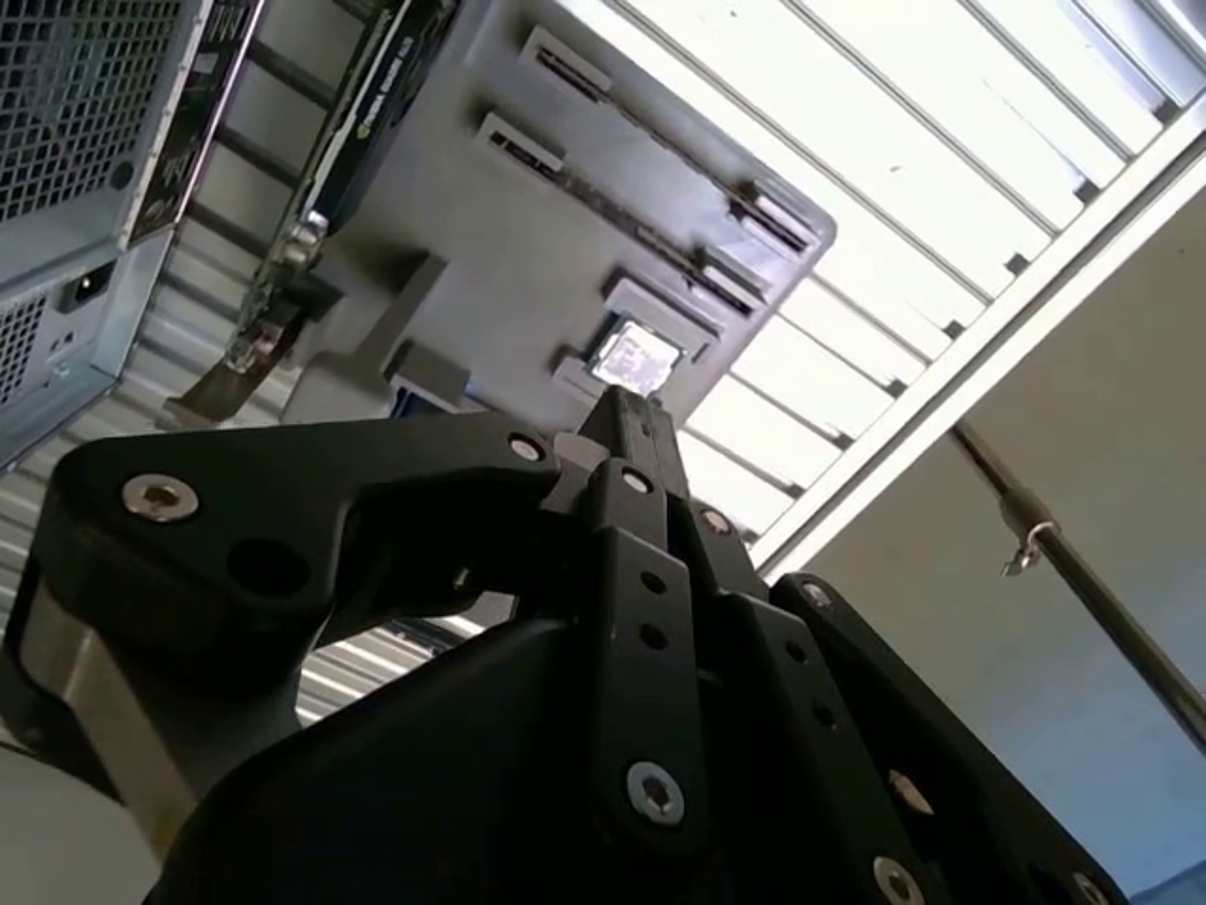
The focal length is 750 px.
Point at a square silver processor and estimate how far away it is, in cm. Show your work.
Location: (634, 359)
Edges: (601, 342), (669, 376)
Size in pixels = √((669 − 601)² + (376 − 342)²) = 76 px
Actual size ≈ 3.7 cm
Depth = focal length × actual size / size in pixels = 750 × 3.7 / 76 = 36.5 cm
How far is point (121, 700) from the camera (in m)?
0.06
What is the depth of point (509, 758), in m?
0.07
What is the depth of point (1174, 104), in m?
0.32
